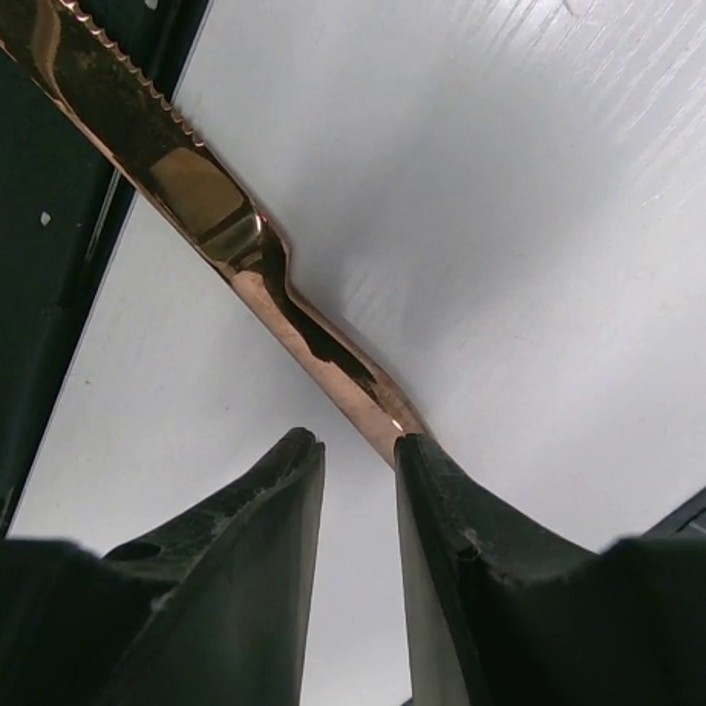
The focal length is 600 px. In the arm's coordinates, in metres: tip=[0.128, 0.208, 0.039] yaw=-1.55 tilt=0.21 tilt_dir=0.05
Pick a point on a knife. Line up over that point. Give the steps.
Knife: at (54, 39)
Spot straight below the gripper: (359, 383)
Offset right in the image ~ -0.061 m
Offset up in the image ~ 0.084 m
Image right, in the arm's axes = (cos(yaw), sin(yaw)) = (cos(-1.55), sin(-1.55)) = (0.021, -1.000)
Image up, in the arm's axes = (-sin(yaw), cos(yaw)) = (1.000, 0.021)
Move = offset right * image right + offset up * image up = -0.061 * (0.021, -1.000) + 0.084 * (1.000, 0.021) = (0.083, 0.063) m
Target = tip + move = (0.128, 0.208) + (0.083, 0.063) = (0.211, 0.271) m
Distance to move = sqrt(0.083**2 + 0.063**2) = 0.104 m
Lined up before the move (within 0.02 m)? 0.104 >= 0.02, so no
